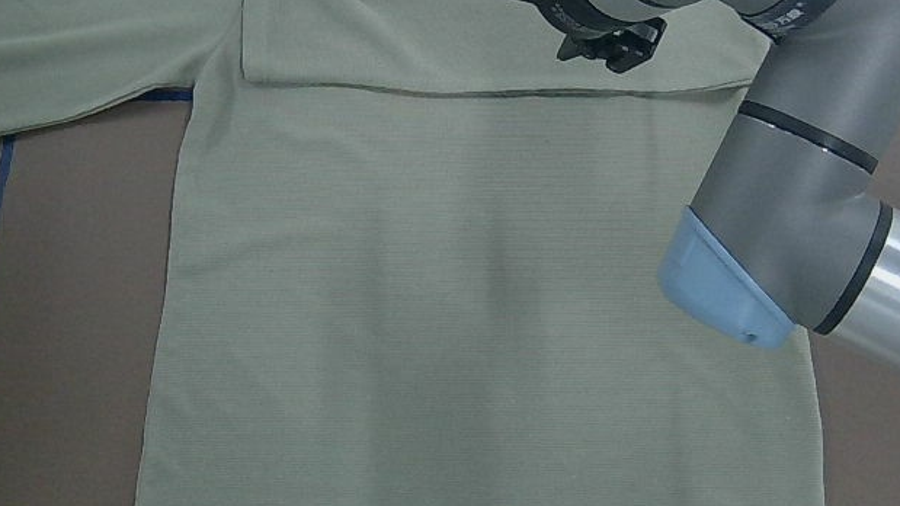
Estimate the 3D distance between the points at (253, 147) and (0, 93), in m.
0.23
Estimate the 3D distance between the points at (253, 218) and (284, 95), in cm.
11.7
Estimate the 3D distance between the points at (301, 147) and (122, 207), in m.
0.16
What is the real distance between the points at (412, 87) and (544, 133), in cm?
12.3
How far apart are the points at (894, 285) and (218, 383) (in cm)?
52.7
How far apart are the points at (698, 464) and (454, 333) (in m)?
0.22
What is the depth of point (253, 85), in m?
0.90
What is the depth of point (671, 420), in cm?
79.6
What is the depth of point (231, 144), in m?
0.88
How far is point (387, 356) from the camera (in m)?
0.81
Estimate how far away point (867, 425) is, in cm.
79.8
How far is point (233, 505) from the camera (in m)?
0.77
